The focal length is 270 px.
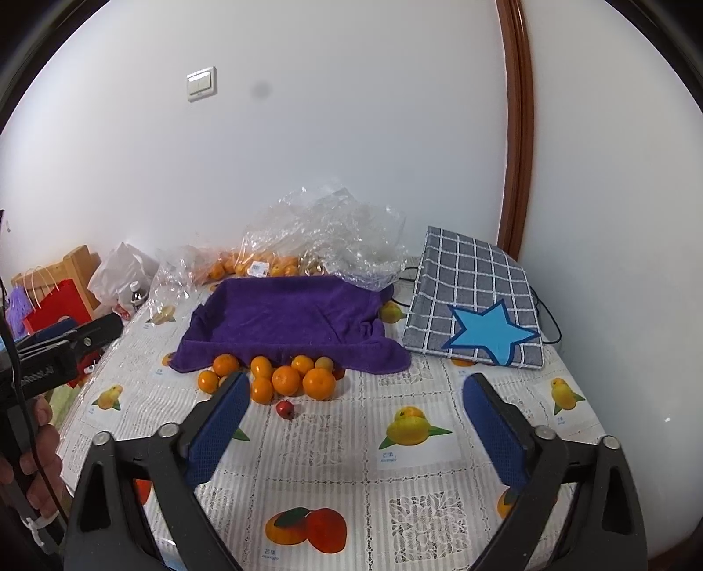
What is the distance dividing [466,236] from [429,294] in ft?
0.68

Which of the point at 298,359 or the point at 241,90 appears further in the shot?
the point at 241,90

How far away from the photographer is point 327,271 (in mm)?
585

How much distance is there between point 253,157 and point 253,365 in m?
0.51

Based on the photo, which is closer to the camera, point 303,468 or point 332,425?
point 303,468

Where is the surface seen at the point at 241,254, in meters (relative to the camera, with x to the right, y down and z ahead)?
(-0.291, -0.113, 0.636)

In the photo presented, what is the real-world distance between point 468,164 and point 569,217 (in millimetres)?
293

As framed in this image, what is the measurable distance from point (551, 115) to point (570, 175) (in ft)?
0.52

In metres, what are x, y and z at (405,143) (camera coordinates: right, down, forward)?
(0.119, -0.379, 0.573)

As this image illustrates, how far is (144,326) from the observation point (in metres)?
0.47

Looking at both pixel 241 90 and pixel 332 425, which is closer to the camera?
pixel 332 425

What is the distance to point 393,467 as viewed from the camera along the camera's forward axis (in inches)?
10.18

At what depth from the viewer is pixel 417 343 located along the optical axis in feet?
1.32

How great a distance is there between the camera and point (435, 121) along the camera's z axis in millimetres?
538

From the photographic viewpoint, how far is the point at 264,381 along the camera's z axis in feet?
1.11

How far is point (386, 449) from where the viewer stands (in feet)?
0.92

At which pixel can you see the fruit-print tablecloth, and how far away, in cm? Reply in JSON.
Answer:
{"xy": [334, 444], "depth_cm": 28.7}

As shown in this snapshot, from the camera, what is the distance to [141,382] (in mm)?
341
